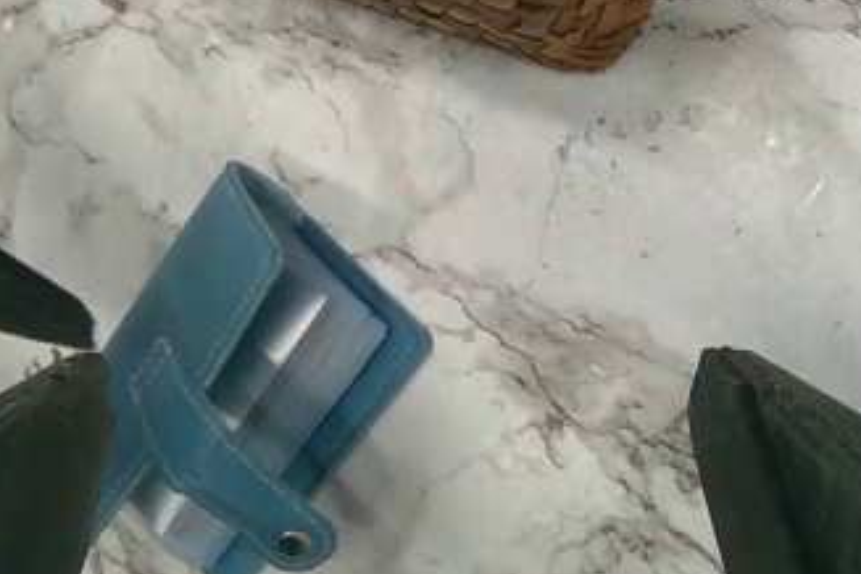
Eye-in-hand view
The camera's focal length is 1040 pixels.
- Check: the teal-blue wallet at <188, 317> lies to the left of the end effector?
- yes
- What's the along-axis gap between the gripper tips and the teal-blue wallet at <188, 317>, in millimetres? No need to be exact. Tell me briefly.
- About 82 millimeters.
